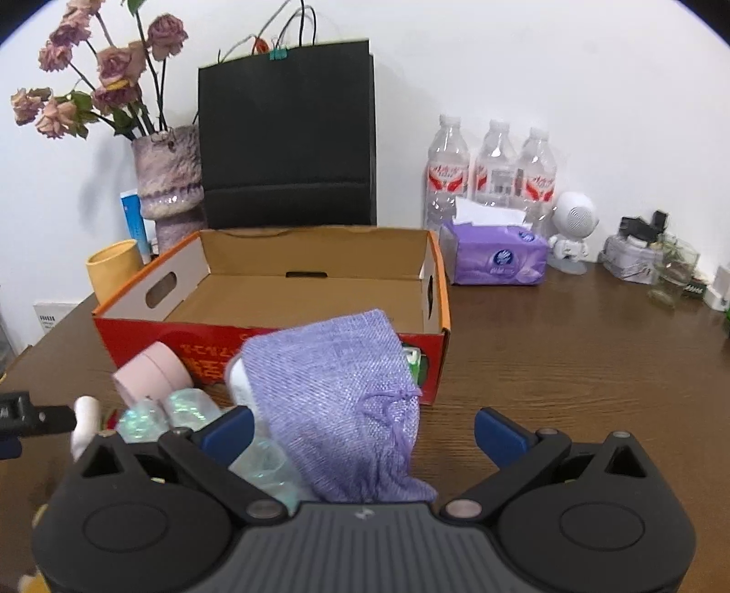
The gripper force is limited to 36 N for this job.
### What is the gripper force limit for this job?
36 N

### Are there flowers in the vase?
Yes, the vase holds several flowers.

### What is the Euclidean distance between the pink cup @ (153, 373) and the purple tissue pack @ (497, 257)?
16.0 inches

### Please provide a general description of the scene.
A dark wooden table stands against a white wall, with an open red-sided cardboard box on it and a black paper bag behind the box. A purple cloth item and a shiny pale-green bag lie in front of the box, while plastic bottles and a tissue pack stand to its right. The dark fingers of a gripper are visible in the foreground.

### depth from camera for the spot at pixel (282, 378)
7.5 inches

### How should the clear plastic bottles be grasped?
Gently around the body, without squeezing.

### Estimate how far from the lens the purple knit pouch @ (340, 410) is.
6.9 inches

### What is the depth value of the pink cup @ (153, 373)?
8.8 inches

